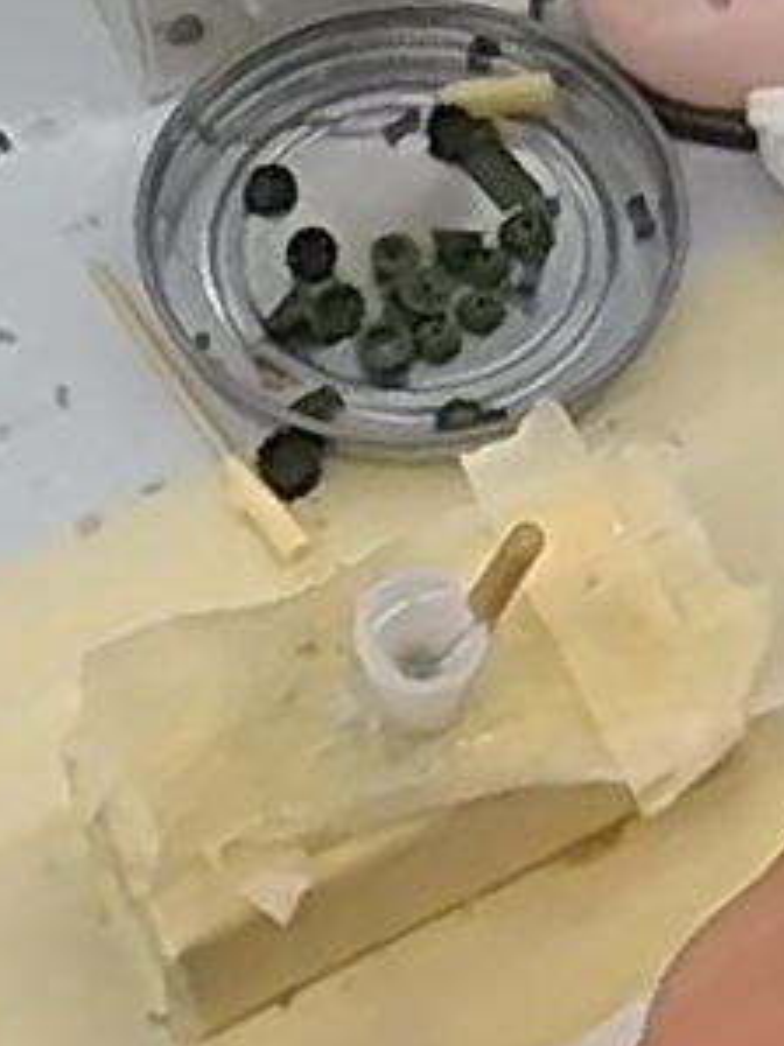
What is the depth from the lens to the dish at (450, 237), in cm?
32.3
